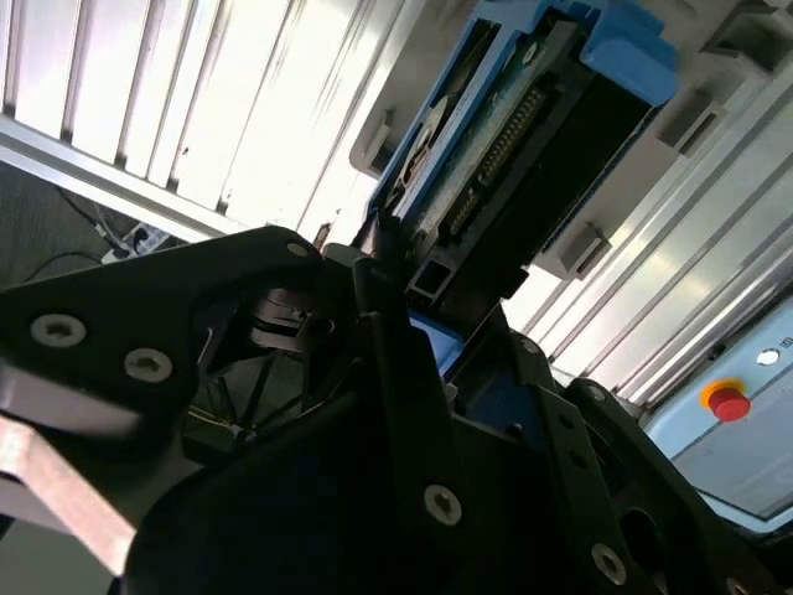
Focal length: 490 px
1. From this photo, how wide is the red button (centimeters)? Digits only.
3
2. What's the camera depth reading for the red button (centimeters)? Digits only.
41
